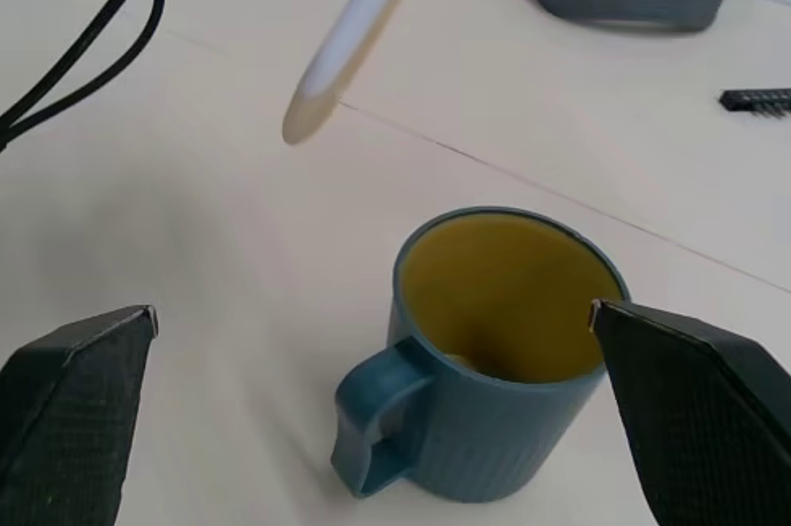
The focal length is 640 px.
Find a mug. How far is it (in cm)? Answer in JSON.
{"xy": [449, 428], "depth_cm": 21.2}
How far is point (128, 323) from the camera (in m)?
0.09
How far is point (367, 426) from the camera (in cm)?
19.9
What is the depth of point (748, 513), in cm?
6.4
